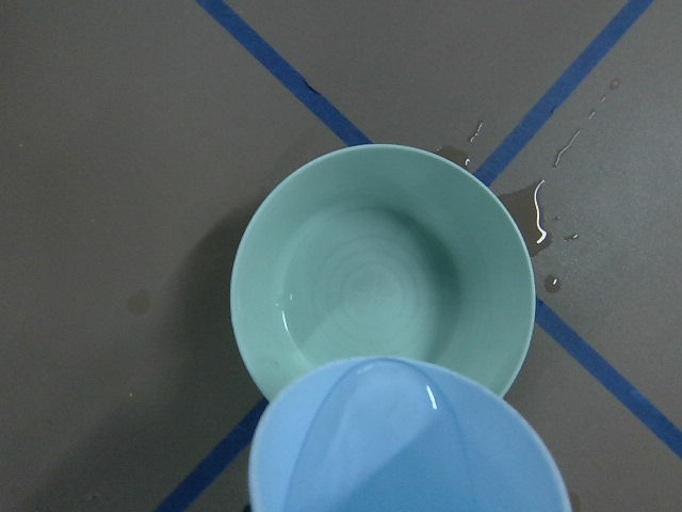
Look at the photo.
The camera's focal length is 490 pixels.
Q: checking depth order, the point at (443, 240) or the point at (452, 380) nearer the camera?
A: The point at (452, 380)
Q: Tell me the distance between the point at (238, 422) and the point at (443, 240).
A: 12.8 cm
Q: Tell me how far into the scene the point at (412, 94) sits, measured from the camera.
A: 25.1 cm
